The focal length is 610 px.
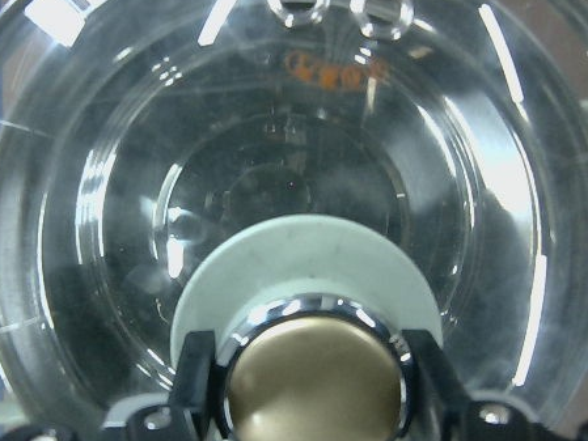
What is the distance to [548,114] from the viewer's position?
21.4 cm

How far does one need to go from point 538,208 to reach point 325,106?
8.5 centimetres

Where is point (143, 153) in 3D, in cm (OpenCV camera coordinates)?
(-5.8, -2.6, 23.5)

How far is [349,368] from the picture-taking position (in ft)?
0.453

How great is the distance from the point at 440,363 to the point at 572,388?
0.377 feet

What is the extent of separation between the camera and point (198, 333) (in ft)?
0.495

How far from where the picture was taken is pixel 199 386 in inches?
4.97

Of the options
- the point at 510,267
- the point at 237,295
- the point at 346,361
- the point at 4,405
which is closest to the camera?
the point at 346,361

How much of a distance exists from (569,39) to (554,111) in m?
0.024

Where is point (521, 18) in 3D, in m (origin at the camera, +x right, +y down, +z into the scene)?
(0.074, -0.065, 0.202)

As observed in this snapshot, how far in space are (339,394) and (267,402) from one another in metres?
0.016

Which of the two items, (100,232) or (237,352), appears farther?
(100,232)

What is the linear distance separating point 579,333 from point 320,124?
121mm

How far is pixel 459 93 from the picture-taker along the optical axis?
22.1 centimetres

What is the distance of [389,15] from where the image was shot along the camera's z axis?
8.29 inches

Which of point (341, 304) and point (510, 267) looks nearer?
point (341, 304)

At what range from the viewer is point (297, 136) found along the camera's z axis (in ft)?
0.765

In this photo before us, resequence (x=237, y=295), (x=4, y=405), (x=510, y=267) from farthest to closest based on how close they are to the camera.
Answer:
(x=510, y=267) → (x=4, y=405) → (x=237, y=295)

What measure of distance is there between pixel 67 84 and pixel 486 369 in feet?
0.589

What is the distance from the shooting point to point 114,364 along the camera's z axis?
240mm

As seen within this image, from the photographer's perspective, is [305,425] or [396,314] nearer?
[305,425]

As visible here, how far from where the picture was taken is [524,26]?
0.203 m

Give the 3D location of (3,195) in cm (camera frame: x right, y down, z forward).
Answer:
(-9.9, -0.8, 20.4)
